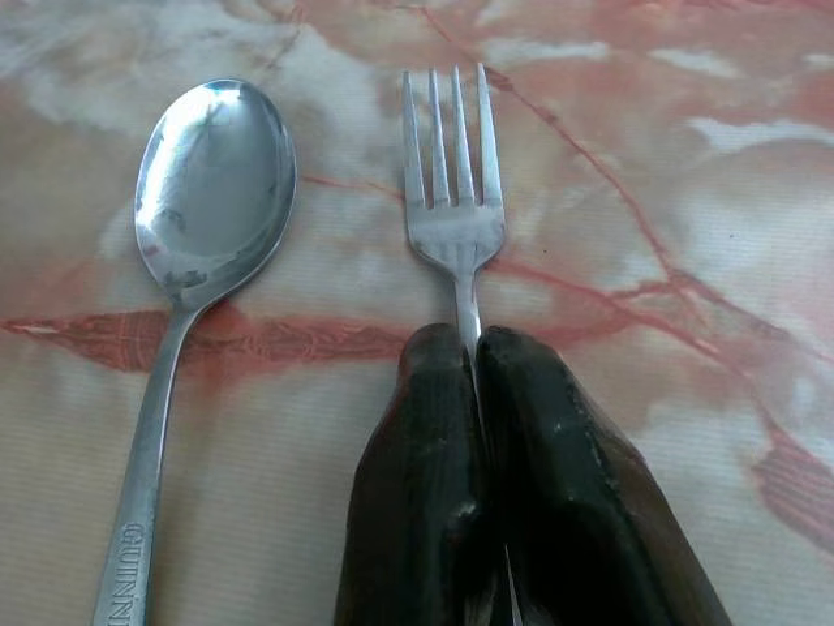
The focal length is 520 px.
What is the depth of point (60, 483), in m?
0.107
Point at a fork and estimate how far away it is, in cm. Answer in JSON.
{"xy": [456, 234], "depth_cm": 12.6}
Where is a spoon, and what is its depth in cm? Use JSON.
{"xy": [196, 248], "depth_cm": 12.4}
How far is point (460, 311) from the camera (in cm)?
11.5
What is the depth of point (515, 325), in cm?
11.4
